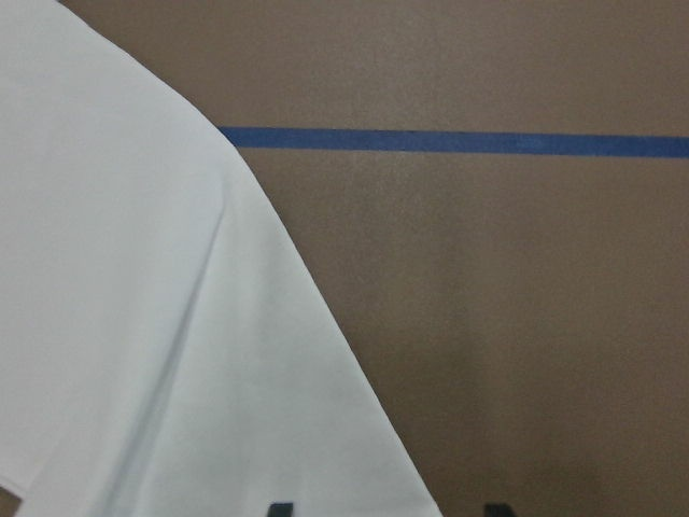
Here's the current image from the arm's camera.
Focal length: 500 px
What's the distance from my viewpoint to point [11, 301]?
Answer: 19.0 centimeters
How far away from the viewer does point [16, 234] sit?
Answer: 20.0 centimeters
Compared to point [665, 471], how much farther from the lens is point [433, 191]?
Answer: 3.8 centimeters
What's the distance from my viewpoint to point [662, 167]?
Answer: 19.9 centimeters
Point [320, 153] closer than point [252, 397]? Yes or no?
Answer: no
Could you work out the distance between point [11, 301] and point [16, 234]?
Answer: 2.8 centimeters
